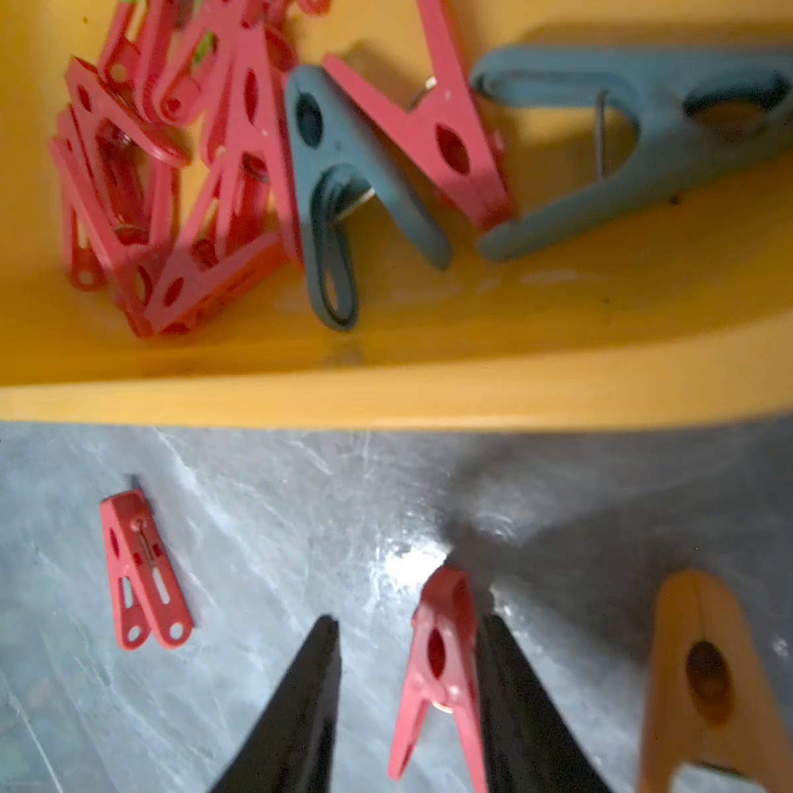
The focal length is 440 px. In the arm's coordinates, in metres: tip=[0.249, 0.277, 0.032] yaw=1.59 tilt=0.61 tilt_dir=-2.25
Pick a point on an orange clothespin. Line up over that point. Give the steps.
Orange clothespin: at (709, 679)
Where the gripper would land: (417, 612)
Offset right in the picture ≈ 0.057 m
Offset up in the picture ≈ 0.001 m
Picture right, in the arm's axes = (cos(yaw), sin(yaw)) = (cos(1.59), sin(1.59)) = (-0.019, 1.000)
Picture up, in the arm's axes = (-sin(yaw), cos(yaw)) = (-1.000, -0.019)
Move = offset right × picture right + offset up × picture up = 0.057 × (-0.019, 1.000) + 0.001 × (-1.000, -0.019) = (-0.002, 0.057) m
New position = tip + move = (0.249, 0.277) + (-0.002, 0.057) = (0.247, 0.334) m
Length of the move = √((-0.002)² + 0.057²) = 0.057 m
Lined up before moving (within 0.02 m)? 0.057 ≥ 0.02, so no
